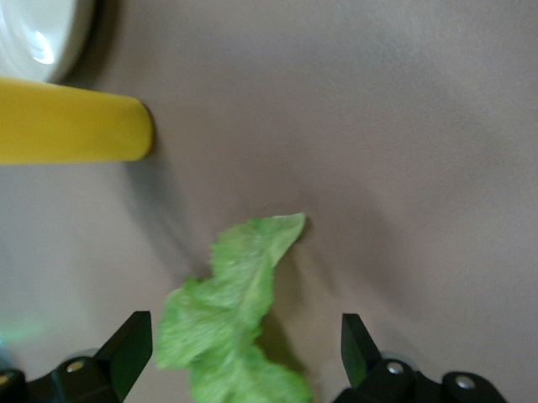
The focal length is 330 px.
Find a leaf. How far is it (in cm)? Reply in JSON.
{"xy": [210, 329], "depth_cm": 21.5}
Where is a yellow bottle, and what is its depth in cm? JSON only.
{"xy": [51, 123], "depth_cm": 17.9}
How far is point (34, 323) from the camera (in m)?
0.406
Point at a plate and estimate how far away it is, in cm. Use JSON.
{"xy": [44, 33], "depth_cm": 28.6}
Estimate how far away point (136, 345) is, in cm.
13.3
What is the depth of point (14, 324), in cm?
43.8
